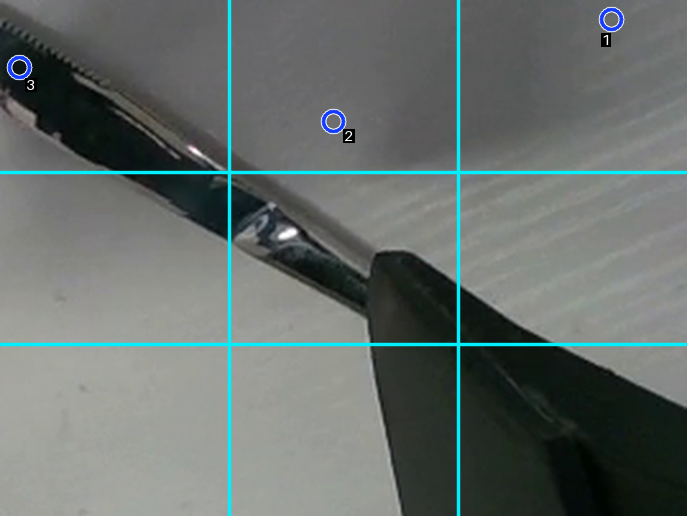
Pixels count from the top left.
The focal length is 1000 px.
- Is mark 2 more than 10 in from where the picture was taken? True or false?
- False
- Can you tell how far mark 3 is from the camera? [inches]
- About 5.9 in.
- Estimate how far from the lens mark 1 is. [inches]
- 5.8 in.
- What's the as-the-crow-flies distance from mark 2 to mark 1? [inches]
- Close to 1.7 in.
